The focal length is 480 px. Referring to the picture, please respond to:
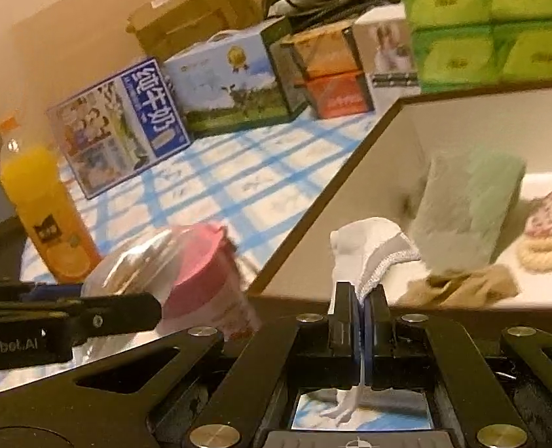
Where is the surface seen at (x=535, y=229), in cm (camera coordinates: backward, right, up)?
(-41.3, 24.1, -0.9)

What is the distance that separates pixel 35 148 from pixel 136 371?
638mm

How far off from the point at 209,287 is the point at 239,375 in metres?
0.29

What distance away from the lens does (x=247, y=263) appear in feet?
1.97

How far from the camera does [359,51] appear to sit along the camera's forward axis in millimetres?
773

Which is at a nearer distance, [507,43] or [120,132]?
[507,43]

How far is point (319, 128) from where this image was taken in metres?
0.91

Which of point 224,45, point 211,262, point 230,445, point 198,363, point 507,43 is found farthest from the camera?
point 224,45

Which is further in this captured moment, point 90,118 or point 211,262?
point 90,118

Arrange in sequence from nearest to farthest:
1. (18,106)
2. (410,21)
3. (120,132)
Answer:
1. (410,21)
2. (120,132)
3. (18,106)

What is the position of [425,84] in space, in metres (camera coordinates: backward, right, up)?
(-0.669, 0.216, 0.203)

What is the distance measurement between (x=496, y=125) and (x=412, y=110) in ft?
0.33

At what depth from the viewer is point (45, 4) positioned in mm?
1582

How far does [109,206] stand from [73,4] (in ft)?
3.50

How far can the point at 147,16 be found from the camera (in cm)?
154.1

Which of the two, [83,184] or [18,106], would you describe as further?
[18,106]

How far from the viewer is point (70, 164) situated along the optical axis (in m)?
1.02

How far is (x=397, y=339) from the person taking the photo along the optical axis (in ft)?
0.33

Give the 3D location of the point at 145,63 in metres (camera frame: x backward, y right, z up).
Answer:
(-1.025, -0.301, 0.348)

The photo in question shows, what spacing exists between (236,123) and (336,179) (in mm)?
668

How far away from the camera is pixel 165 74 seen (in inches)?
42.65

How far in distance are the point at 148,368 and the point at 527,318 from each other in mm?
205

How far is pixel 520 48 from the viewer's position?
1.737 ft
